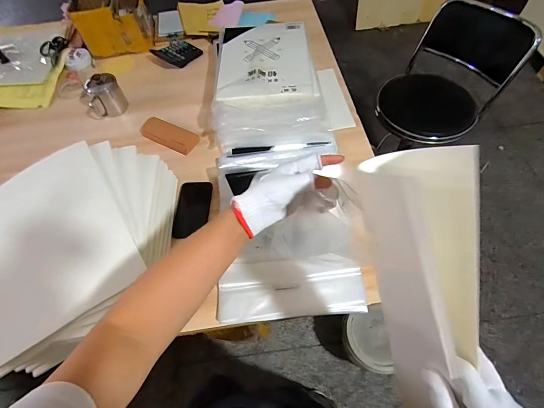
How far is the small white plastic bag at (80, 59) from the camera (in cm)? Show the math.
Edge pixels: (65, 60), (92, 60)
True size ≈ 9.6 cm
Apparent size = 92 - 65 = 27 px
Focal length ≈ 310 px
Depth = focal length · true size / apparent size = 310 · 9.6 / 27 = 110.2 cm
